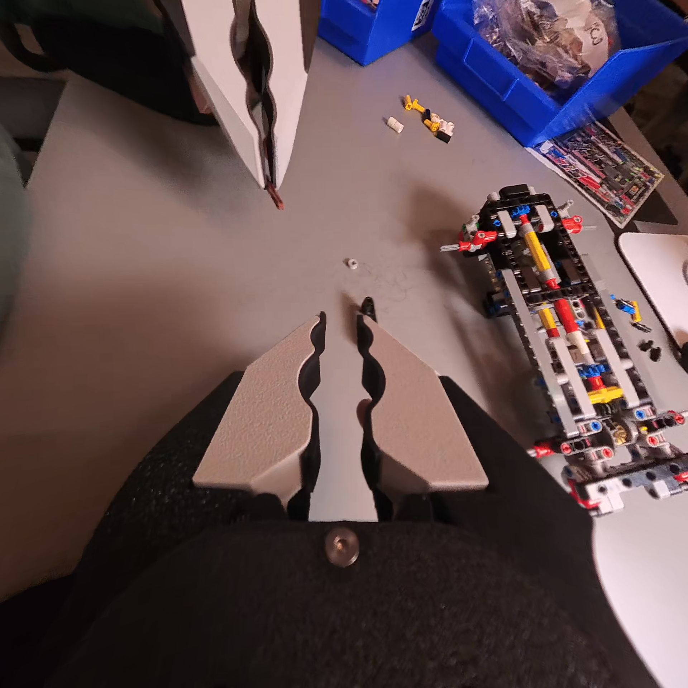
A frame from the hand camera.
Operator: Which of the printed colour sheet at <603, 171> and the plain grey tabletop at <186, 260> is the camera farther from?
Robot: The printed colour sheet is the more distant one.
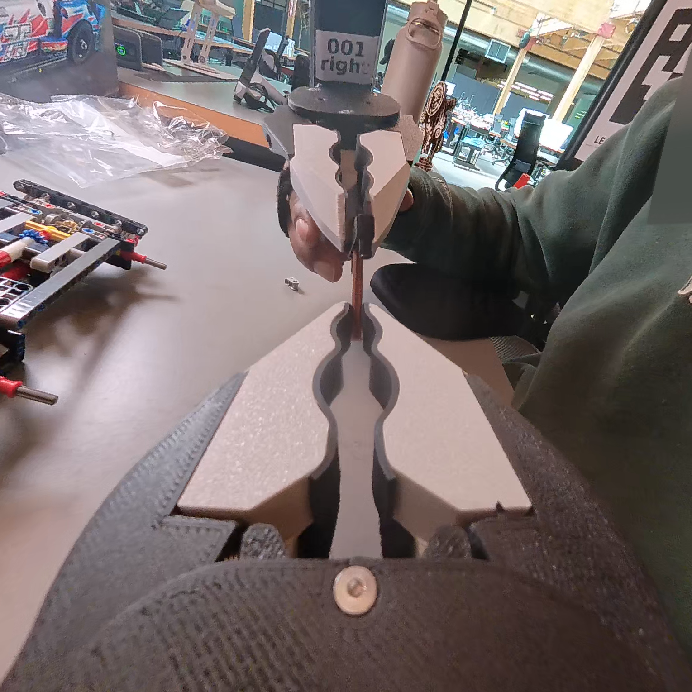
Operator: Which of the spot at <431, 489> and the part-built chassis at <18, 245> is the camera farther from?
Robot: The part-built chassis at <18, 245> is the more distant one.
